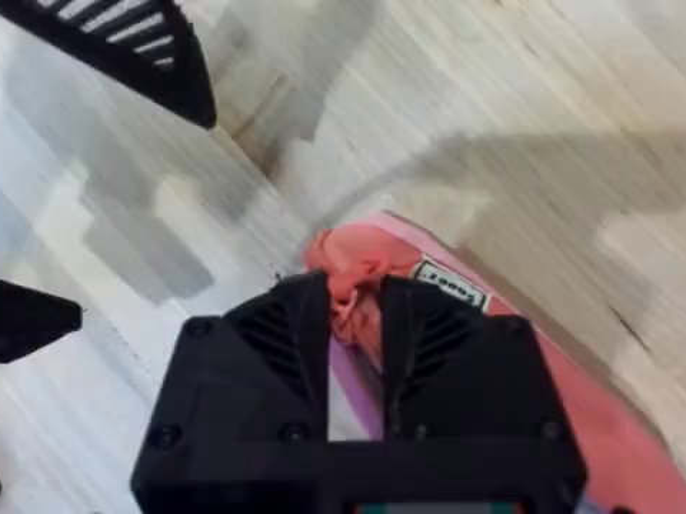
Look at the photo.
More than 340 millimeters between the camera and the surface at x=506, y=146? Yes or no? No.
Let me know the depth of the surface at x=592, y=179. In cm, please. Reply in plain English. Relative to the camera, the surface at x=592, y=179 sits at a depth of 25 centimeters.
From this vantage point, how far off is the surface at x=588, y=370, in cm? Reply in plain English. In camera coordinates, the surface at x=588, y=370 has a depth of 26 centimeters.
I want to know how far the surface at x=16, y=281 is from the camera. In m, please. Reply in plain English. Along the camera's viewing axis, the surface at x=16, y=281 is 0.34 meters out.
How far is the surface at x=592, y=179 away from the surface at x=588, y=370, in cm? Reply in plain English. The estimated distance from the surface at x=588, y=370 to the surface at x=592, y=179 is 10 centimeters.
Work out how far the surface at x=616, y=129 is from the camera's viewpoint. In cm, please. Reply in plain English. Looking through the camera, the surface at x=616, y=129 is about 24 centimeters away.
